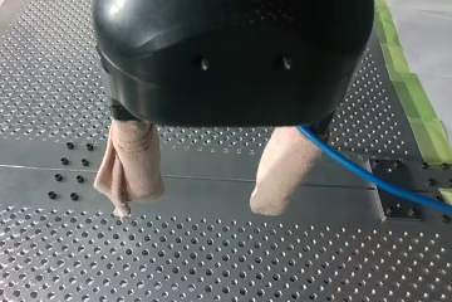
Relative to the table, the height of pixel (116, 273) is 0.0 cm.
